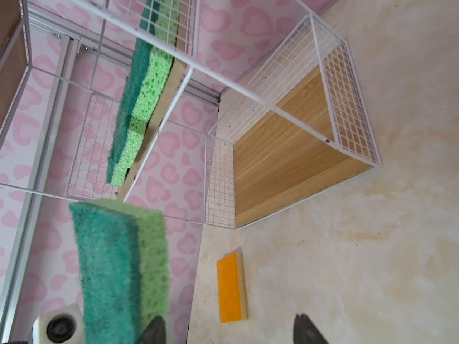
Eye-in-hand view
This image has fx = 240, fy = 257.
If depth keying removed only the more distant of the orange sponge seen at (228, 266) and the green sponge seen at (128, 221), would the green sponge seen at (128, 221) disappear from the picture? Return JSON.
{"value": "no"}

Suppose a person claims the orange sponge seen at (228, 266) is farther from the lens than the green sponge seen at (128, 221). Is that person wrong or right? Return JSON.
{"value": "right"}

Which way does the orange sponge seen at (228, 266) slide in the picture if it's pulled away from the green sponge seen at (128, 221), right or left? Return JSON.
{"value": "right"}

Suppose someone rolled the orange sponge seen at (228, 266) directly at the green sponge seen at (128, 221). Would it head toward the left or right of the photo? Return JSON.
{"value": "left"}

